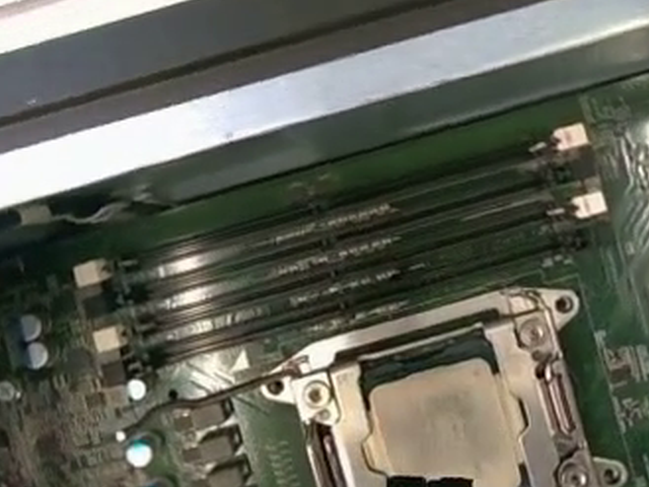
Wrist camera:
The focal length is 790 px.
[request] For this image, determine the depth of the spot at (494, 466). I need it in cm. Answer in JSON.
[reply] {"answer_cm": 23.7}
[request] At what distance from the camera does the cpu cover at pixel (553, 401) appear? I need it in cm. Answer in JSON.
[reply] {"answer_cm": 23.7}
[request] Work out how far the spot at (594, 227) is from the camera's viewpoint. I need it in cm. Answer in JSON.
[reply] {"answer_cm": 22.6}
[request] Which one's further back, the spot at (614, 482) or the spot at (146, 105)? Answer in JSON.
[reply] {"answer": "spot at (614, 482)"}
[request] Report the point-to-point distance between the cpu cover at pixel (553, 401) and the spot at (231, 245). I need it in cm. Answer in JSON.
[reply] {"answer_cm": 11.0}
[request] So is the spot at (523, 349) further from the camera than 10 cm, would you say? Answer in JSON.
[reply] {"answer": true}
